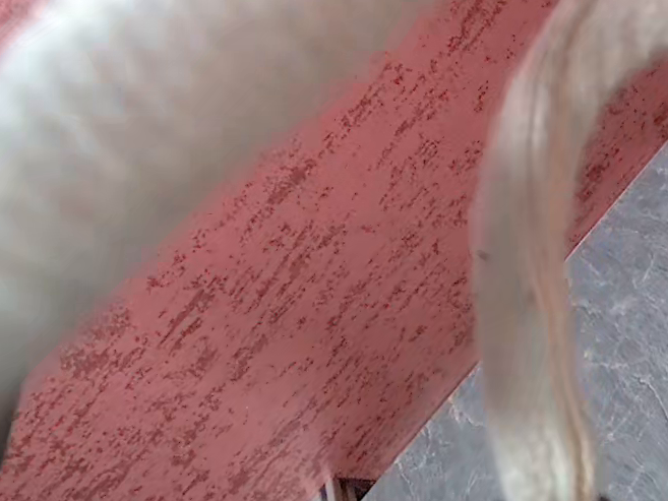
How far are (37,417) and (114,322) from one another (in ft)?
0.319

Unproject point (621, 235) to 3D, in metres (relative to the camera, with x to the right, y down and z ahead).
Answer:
(0.246, -0.010, 0.556)

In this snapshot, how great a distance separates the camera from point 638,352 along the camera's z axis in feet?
1.603

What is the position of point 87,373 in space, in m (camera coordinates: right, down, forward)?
(-0.182, 0.086, 0.643)

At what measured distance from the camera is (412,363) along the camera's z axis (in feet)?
2.272

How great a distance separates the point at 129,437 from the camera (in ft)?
2.233

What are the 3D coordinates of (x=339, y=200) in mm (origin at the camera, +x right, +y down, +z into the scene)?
(8, -41, 598)

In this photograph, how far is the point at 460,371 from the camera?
28.03 inches

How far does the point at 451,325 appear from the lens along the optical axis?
678 millimetres

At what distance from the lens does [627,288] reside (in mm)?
525

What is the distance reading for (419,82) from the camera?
1.821 ft

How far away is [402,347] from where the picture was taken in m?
0.681

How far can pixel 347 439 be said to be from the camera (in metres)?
0.724
